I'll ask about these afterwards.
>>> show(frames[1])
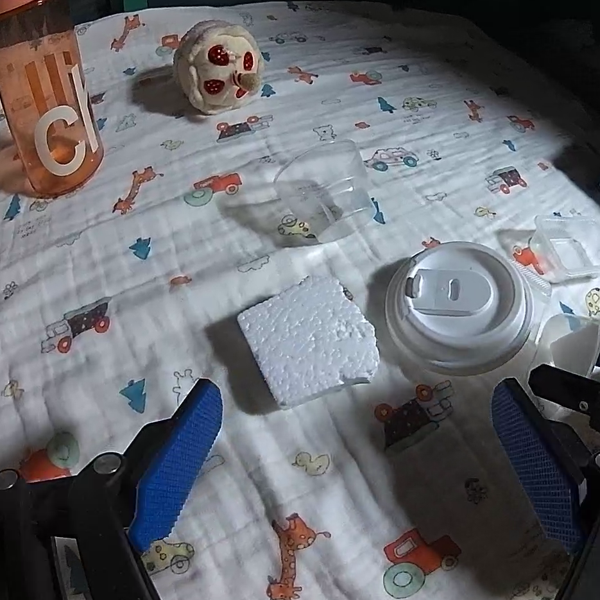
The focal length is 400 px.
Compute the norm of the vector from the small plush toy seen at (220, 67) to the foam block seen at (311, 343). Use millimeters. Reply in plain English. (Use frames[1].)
About 251 millimeters.
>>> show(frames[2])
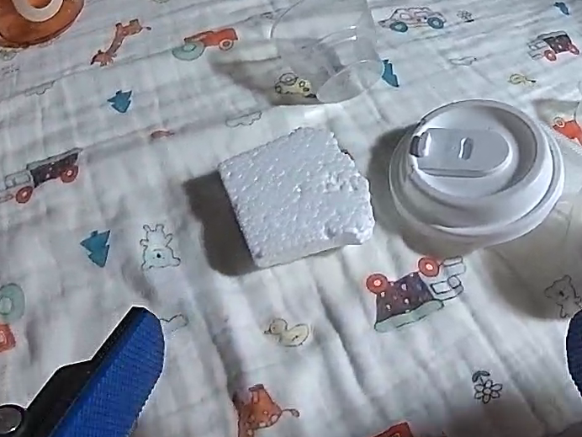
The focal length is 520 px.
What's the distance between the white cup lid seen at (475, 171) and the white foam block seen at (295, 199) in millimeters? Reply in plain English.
Best guess: 90 millimeters.
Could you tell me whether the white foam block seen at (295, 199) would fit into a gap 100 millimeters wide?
Yes.
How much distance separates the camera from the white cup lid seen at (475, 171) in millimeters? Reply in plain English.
255 millimeters, roughly.
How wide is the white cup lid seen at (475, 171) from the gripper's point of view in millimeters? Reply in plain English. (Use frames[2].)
93 millimeters wide.
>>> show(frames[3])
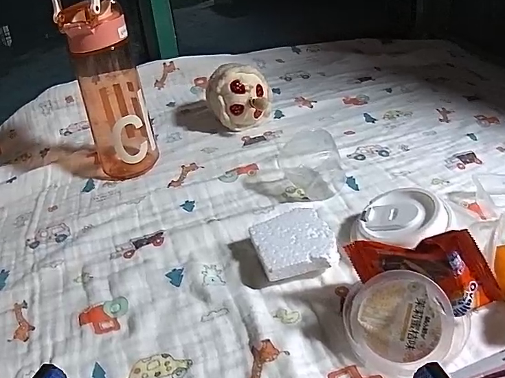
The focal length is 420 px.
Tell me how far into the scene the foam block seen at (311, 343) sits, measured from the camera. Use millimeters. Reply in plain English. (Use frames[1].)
I'd say 202 millimeters.
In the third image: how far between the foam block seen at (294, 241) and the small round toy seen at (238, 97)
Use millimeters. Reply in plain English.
~252 millimeters
